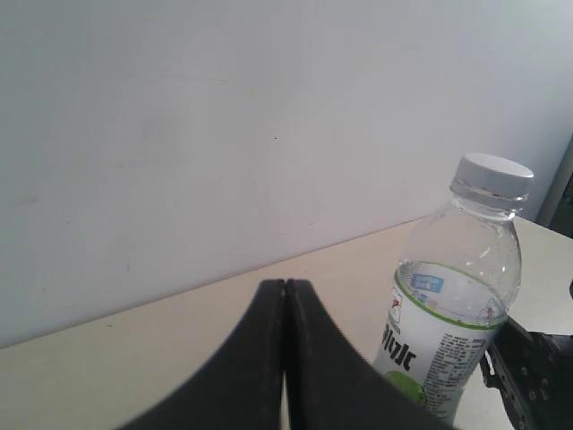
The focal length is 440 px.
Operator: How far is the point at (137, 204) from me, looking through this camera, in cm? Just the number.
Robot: 38.9
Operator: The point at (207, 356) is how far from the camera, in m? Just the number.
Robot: 0.386
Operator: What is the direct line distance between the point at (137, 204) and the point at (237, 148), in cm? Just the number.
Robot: 11.2
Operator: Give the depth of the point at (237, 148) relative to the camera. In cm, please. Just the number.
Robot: 44.0
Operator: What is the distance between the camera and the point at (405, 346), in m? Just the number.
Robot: 0.282
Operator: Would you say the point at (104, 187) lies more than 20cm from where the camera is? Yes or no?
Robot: yes
